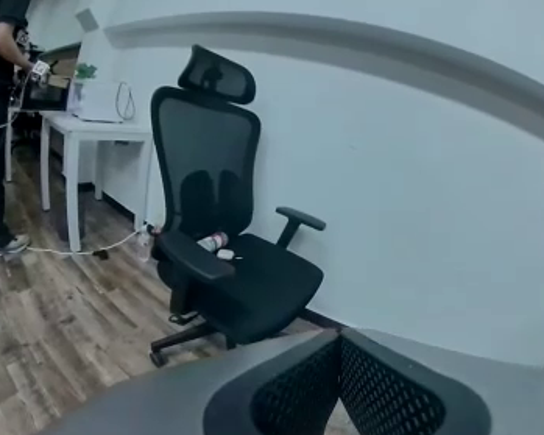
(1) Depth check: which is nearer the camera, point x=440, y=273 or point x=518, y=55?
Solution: Point x=518, y=55.
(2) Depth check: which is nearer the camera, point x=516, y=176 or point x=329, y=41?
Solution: Point x=516, y=176.
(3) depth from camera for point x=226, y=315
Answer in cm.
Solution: 68.6 centimeters.
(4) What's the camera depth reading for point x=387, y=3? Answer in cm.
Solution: 64.8 centimeters.
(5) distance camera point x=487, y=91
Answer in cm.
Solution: 63.5 centimeters.
